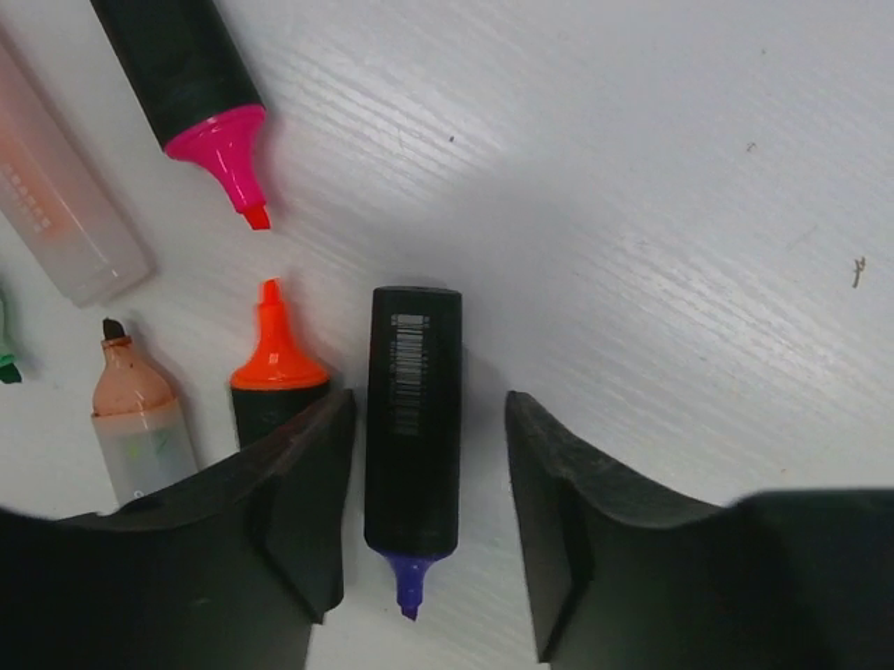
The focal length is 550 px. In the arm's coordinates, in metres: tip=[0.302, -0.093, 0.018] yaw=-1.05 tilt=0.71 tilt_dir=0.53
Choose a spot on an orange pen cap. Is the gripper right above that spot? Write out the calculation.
Orange pen cap: pixel (277, 366)
Where the gripper would land: (429, 402)
Offset right in the image ≈ -0.038 m
Offset up in the image ≈ 0.012 m
Image right, in the arm's axes = (cos(yaw), sin(yaw)) = (cos(-1.05), sin(-1.05)) = (0.498, -0.867)
Image up, in the arm's axes = (-sin(yaw), cos(yaw)) = (0.867, 0.498)
Move = offset right × image right + offset up × image up = -0.038 × (0.498, -0.867) + 0.012 × (0.867, 0.498) = (-0.009, 0.039) m
New position = tip + move = (0.302, -0.093) + (-0.009, 0.039) = (0.293, -0.054) m
Distance to move = √((-0.009)² + 0.039²) = 0.040 m
Lined up (within 0.02 m)? 0.040 ≥ 0.02, so no
